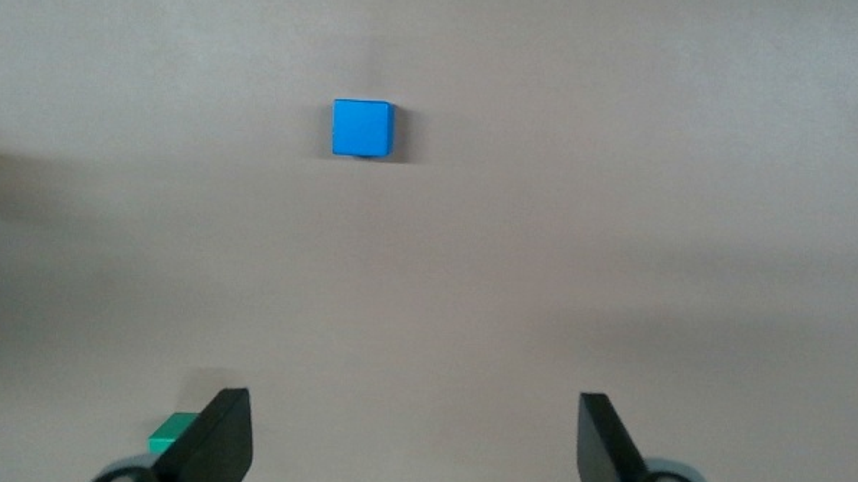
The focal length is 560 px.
How much left-right adjustment before the fingers are lined up with the blue block at (362, 123) (cm)?
Left: 7 centimetres
